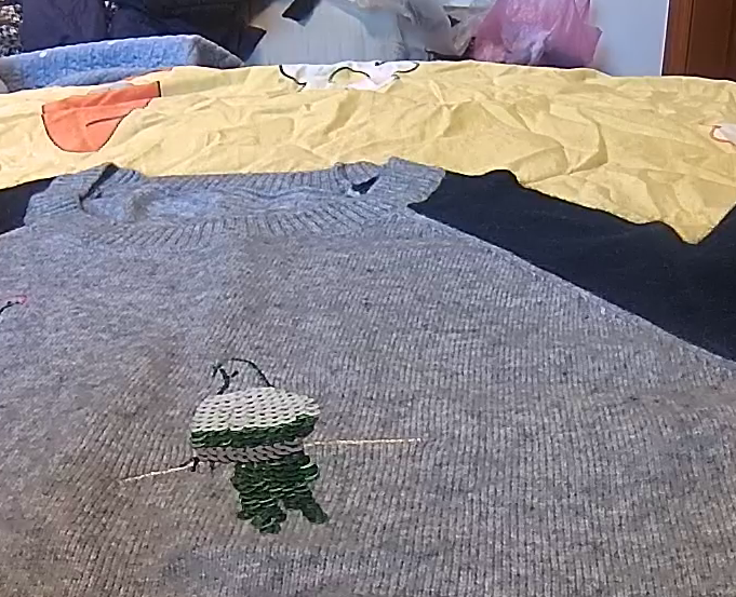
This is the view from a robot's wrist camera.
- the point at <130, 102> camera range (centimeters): 56.3
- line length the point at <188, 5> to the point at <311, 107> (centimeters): 116.4
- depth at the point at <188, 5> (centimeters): 151.1
